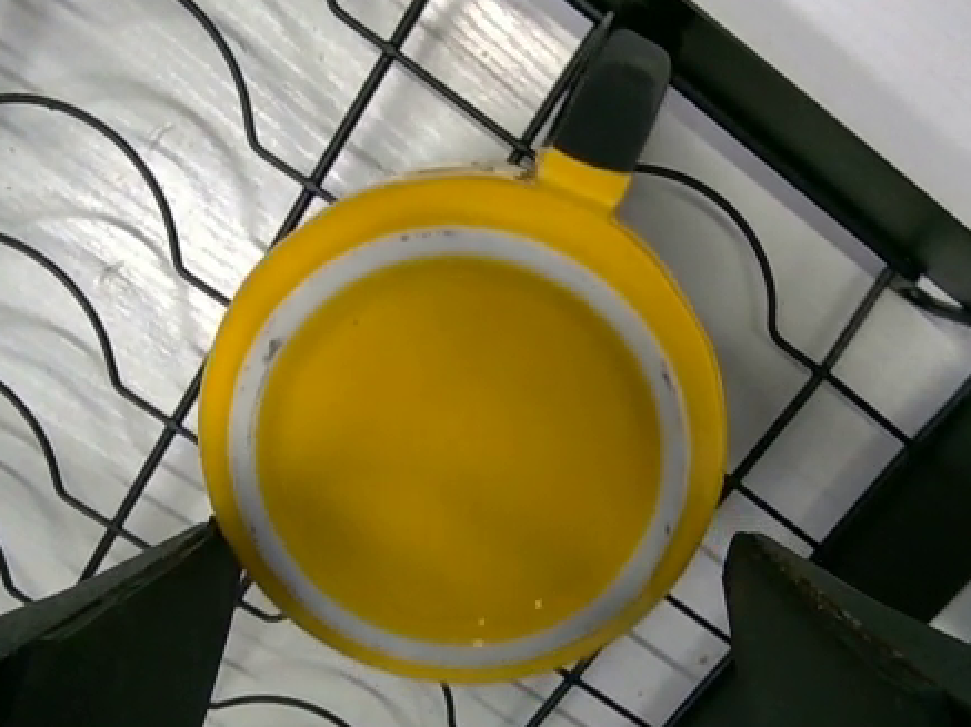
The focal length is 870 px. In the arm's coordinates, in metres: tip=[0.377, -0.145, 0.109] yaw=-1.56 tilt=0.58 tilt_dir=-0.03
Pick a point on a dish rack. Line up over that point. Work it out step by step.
Dish rack: at (36, 221)
Going straight down, the gripper lands at: (480, 546)
Gap right in the picture ≈ -0.121 m
Gap up in the picture ≈ 0.048 m
Picture right, in the arm's axes = (cos(yaw), sin(yaw)) = (cos(-1.56), sin(-1.56)) = (0.011, -1.000)
Picture up, in the arm's axes = (-sin(yaw), cos(yaw)) = (1.000, 0.011)
Move = gap right × picture right + gap up × picture up = -0.121 × (0.011, -1.000) + 0.048 × (1.000, 0.011) = (0.047, 0.122) m
Target = tip + move = (0.377, -0.145) + (0.047, 0.122) = (0.424, -0.023) m
Distance to move = √(0.047² + 0.122²) = 0.131 m
Lined up to begin with (within 0.02 m)? 0.131 ≥ 0.02, so no
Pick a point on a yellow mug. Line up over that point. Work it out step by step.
Yellow mug: at (461, 432)
Going straight down, the gripper lands at: (480, 546)
Gap right in the picture ≈ -0.003 m
Gap up in the picture ≈ 0.023 m
Picture right, in the arm's axes = (cos(yaw), sin(yaw)) = (cos(-1.56), sin(-1.56)) = (0.011, -1.000)
Picture up, in the arm's axes = (-sin(yaw), cos(yaw)) = (1.000, 0.011)
Move = gap right × picture right + gap up × picture up = -0.003 × (0.011, -1.000) + 0.023 × (1.000, 0.011) = (0.023, 0.003) m
Target = tip + move = (0.377, -0.145) + (0.023, 0.003) = (0.400, -0.142) m
Distance to move = √(0.023² + 0.003²) = 0.023 m
Lined up to begin with (within 0.02 m)? 0.023 ≥ 0.02, so no
